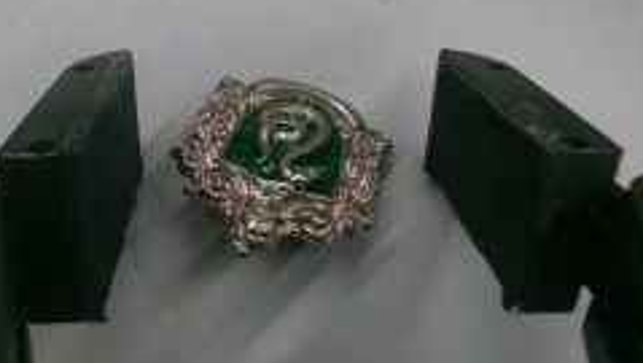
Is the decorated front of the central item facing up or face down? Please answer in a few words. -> Facing up.
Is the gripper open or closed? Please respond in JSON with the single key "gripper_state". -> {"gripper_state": "open"}
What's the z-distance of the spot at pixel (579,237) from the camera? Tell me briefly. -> Relative to the camera, the spot at pixel (579,237) sits at a depth of 3 inches.
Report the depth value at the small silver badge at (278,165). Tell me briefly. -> The distance between the lens and the small silver badge at (278,165) is 4 inches.
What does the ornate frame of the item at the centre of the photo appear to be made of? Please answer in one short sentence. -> The ornate frame appears to be made of shiny metal.
